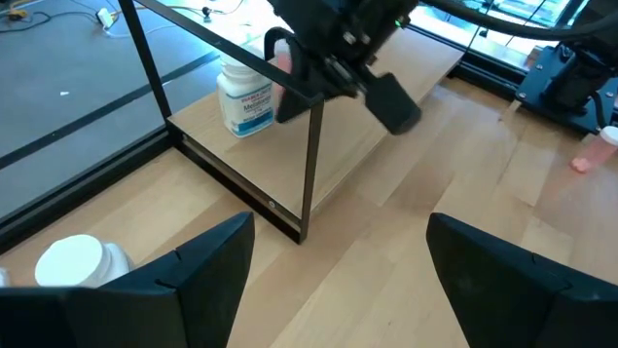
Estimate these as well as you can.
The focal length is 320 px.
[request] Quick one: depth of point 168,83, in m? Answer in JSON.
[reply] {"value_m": 1.752}
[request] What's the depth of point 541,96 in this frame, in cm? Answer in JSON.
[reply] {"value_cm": 46.6}
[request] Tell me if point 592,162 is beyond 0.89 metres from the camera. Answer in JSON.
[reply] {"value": false}
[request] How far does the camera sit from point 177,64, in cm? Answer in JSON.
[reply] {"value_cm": 186.9}
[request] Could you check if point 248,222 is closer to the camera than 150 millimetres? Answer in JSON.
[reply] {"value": true}
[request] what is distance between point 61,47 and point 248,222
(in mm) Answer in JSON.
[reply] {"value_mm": 2428}
